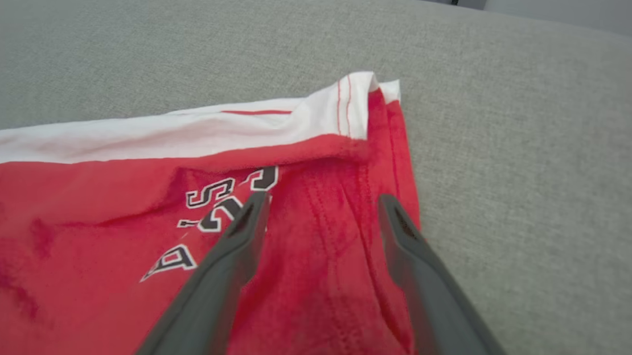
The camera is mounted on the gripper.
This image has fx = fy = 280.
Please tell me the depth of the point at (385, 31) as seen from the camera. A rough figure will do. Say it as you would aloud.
one hundred eighty-five millimetres

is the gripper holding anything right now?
it doesn't look like it, the fingers are spread apart with nothing clearly pinched between them.

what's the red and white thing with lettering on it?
a piece of fabric, likely a garment

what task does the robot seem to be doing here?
folding or handling clothes

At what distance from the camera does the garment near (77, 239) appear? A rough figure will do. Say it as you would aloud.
one hundred thirty-eight millimetres

